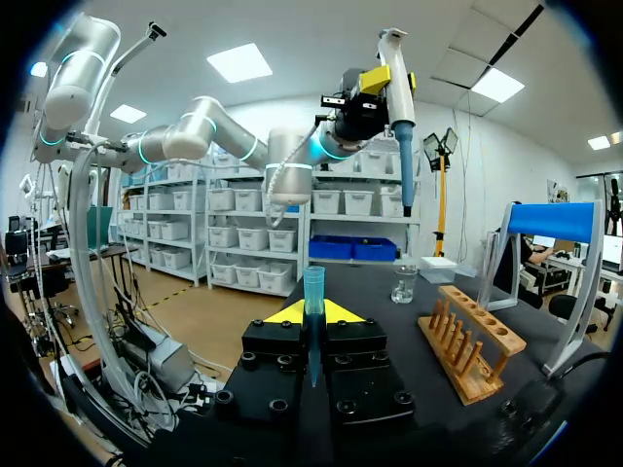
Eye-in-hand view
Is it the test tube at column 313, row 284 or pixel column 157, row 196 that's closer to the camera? The test tube at column 313, row 284 is nearer.
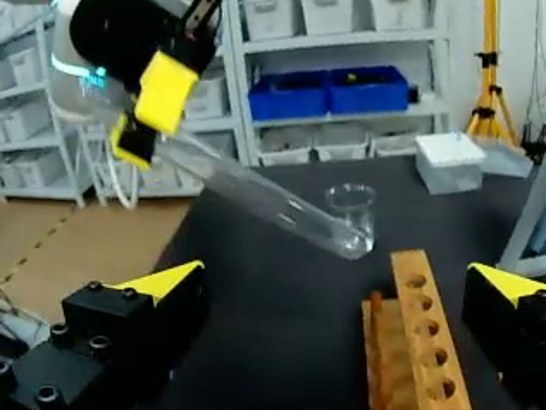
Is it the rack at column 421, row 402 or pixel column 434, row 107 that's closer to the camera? The rack at column 421, row 402 is nearer.
